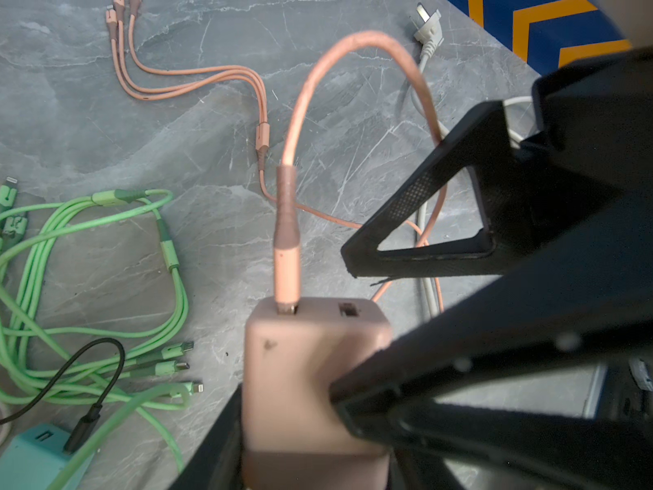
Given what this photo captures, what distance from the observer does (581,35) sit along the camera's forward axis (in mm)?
382

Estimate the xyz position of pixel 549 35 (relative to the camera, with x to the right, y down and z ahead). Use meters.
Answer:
(0.316, -0.279, 0.398)

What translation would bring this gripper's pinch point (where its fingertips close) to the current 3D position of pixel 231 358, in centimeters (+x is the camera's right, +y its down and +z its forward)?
(-6.9, 3.3, 11.6)

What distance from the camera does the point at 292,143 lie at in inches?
3.46

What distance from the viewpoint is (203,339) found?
20.9cm

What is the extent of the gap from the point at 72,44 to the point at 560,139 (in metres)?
0.37

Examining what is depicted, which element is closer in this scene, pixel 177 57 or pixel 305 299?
pixel 305 299

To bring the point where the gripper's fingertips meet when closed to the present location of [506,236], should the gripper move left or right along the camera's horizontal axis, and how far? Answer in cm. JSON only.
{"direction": "right", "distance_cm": 7.8}

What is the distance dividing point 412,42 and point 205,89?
251 mm

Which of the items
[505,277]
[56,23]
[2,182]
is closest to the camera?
[505,277]

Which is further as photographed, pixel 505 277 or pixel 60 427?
pixel 60 427

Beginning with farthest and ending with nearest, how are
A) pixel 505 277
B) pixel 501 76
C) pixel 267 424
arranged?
pixel 501 76 > pixel 267 424 > pixel 505 277

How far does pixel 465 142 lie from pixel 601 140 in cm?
4.1

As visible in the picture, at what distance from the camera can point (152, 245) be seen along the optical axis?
0.22 metres

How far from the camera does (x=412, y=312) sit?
254 millimetres

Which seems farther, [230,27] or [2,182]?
[230,27]

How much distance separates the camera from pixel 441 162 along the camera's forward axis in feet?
0.35

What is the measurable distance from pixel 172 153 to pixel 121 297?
11.9 centimetres

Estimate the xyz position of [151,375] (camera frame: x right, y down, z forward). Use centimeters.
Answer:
(-12.4, 8.6, 19.1)

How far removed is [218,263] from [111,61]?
20.6 centimetres

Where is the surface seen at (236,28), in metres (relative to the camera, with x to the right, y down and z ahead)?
(-0.096, -0.214, 0.283)

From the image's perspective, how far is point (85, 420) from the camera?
0.17 m

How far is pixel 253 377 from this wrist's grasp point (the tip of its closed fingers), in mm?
33

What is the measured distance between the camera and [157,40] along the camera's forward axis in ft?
0.85

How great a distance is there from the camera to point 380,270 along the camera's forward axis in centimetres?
12.4

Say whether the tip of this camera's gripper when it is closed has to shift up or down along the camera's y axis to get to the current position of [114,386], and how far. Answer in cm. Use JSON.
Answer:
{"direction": "down", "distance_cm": 4.1}

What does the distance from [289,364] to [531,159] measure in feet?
0.36
